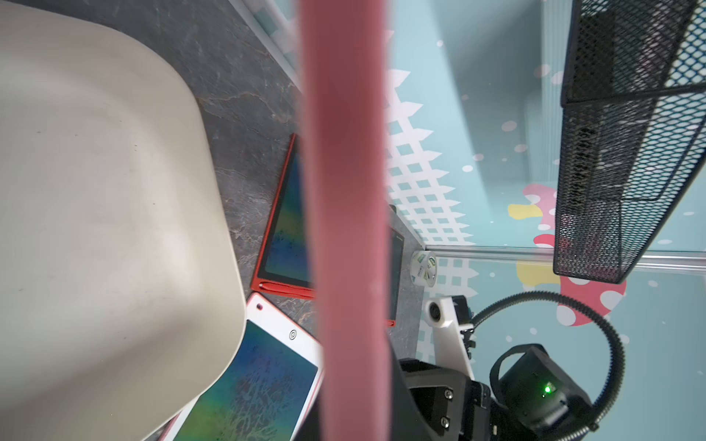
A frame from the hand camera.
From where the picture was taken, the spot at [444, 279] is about 869 millimeters away.
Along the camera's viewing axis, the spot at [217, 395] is 275 millimeters out.
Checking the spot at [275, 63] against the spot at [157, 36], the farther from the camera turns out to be the spot at [275, 63].
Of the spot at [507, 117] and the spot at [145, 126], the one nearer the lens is the spot at [145, 126].
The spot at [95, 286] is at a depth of 197 millimeters.
